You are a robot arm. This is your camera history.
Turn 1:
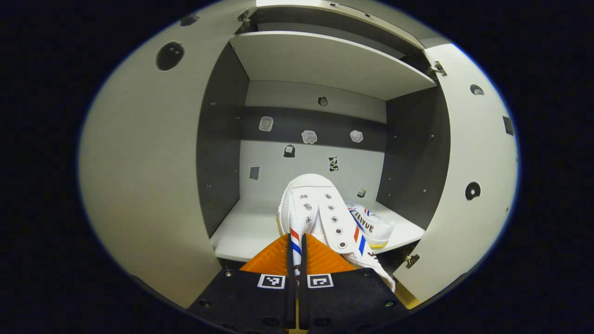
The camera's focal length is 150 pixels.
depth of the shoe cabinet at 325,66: 285mm
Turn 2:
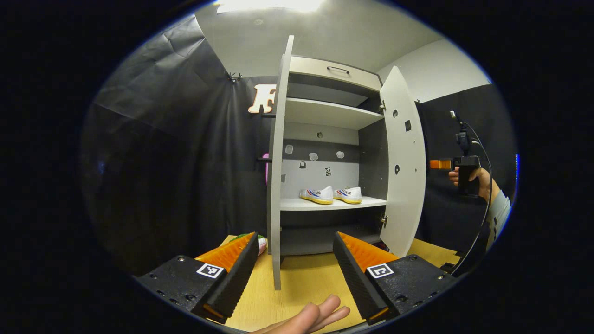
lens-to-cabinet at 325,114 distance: 645mm
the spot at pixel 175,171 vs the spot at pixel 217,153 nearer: the spot at pixel 175,171
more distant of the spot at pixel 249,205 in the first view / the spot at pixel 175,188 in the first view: the spot at pixel 249,205 in the first view
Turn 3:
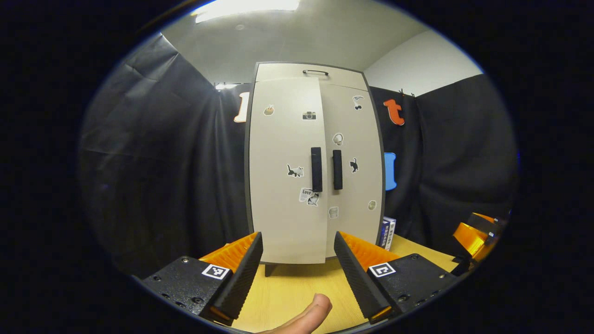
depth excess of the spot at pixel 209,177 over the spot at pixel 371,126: 281mm
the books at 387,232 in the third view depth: 498mm
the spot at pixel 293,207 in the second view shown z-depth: 475mm
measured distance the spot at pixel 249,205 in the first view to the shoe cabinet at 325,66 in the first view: 484mm
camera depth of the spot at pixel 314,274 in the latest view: 485mm
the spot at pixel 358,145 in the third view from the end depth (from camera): 456mm
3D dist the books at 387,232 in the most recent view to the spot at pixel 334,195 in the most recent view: 334mm
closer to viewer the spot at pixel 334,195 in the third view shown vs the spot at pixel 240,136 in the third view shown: the spot at pixel 334,195 in the third view shown
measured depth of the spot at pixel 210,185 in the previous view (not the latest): 786mm
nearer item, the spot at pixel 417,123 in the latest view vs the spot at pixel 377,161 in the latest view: the spot at pixel 377,161 in the latest view
